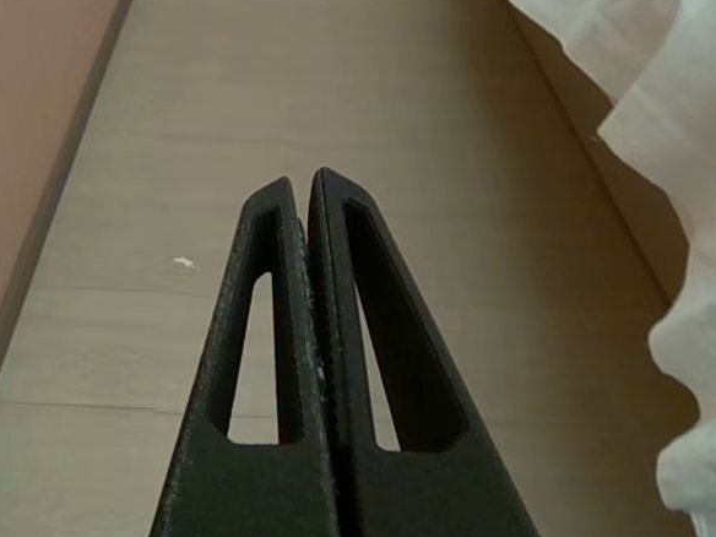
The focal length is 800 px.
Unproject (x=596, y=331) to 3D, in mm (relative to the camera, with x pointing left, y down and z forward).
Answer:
(-293, 78, 1066)

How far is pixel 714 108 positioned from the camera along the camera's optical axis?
1.777 feet

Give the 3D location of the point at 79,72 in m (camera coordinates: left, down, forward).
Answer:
(0.454, -0.319, 1.241)

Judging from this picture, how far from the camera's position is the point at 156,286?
3.366 feet

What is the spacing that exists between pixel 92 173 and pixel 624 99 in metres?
0.845

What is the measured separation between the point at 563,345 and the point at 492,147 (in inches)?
17.49

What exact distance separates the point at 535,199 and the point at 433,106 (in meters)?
0.299

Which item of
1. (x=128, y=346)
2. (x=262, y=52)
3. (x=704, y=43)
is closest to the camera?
(x=704, y=43)

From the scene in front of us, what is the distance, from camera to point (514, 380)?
98.7cm

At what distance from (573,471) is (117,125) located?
88.1 centimetres

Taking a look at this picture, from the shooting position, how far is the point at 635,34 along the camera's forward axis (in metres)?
0.633

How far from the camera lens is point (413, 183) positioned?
1276mm

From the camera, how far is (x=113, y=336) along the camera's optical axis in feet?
3.124

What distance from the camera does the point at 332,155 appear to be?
1297 millimetres

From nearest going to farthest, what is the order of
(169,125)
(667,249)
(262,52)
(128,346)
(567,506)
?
(567,506) < (128,346) < (667,249) < (169,125) < (262,52)

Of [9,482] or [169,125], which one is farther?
[169,125]

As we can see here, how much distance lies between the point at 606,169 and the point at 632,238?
14.1 cm

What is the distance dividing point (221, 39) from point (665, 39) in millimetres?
1151

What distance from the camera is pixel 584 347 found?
41.12 inches

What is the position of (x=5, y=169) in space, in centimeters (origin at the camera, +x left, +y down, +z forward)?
(42.0, -11.7, 89.9)

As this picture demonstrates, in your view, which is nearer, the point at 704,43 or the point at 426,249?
the point at 704,43

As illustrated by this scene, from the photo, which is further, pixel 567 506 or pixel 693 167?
pixel 567 506

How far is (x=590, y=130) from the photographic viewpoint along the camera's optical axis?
54.01 inches
